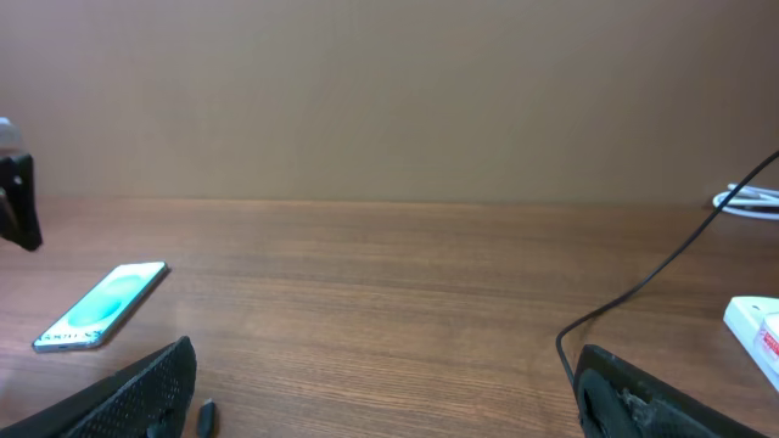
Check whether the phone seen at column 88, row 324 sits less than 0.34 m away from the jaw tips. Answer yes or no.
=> No.
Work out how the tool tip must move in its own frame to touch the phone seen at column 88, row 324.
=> Left: 0.306 m, then down: 0.193 m, then forward: 0.244 m.
